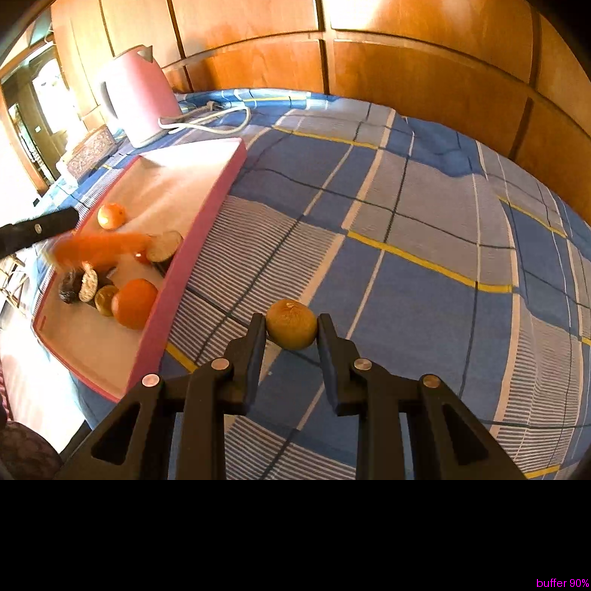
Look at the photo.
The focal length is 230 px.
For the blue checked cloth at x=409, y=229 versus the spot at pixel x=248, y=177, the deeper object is the spot at pixel x=248, y=177.
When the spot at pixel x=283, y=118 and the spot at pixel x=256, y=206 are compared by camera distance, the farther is the spot at pixel x=283, y=118.
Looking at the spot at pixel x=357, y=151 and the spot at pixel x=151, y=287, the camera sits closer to the spot at pixel x=151, y=287.
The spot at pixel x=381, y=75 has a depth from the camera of 315 mm.
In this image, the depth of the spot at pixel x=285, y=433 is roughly 98 mm.
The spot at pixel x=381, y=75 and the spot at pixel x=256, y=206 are 337 mm apart.
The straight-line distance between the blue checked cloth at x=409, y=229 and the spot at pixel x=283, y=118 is 278 mm.
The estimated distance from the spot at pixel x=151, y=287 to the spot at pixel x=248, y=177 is 164 mm.
